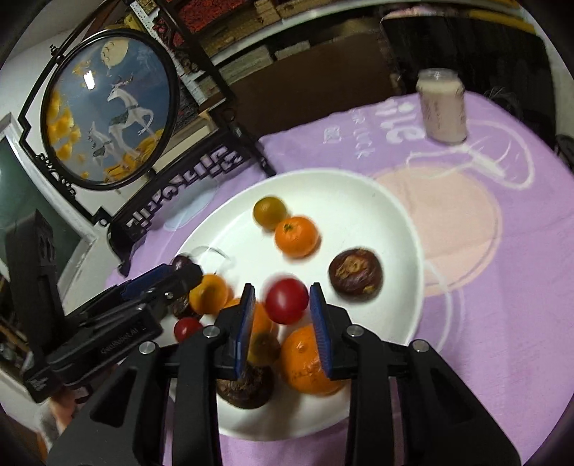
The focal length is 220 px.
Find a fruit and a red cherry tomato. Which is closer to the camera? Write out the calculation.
Fruit: pixel (296, 233), depth ≈ 18.3 cm
Red cherry tomato: pixel (287, 295), depth ≈ 12.7 cm
Comparison: 12.7 < 18.3
Closer to the camera: red cherry tomato
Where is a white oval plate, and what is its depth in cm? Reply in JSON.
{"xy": [353, 212], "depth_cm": 19.4}
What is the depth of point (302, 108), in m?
0.870
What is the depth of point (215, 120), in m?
0.323
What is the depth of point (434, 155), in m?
0.209
